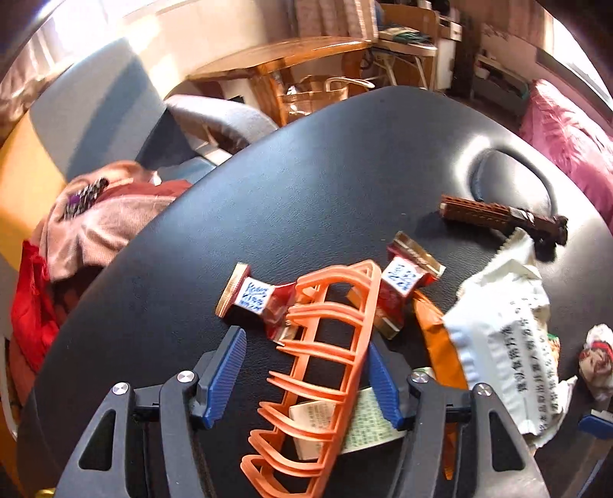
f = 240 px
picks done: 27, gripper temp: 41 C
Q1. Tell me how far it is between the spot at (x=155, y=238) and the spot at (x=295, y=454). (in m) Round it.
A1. 0.23m.

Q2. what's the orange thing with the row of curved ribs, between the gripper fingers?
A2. It looks like an orange plastic claw-style hair clip.

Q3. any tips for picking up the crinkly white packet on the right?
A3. pinch it gently, it's soft and can crumple

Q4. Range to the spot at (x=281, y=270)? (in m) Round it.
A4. 0.17m.

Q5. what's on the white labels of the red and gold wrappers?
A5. blue printed lettering

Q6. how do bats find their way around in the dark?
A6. Many bats use echolocation, making calls and listening for the echoes.

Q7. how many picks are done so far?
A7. 27 picks

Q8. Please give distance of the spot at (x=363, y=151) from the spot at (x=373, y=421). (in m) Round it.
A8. 0.23m.

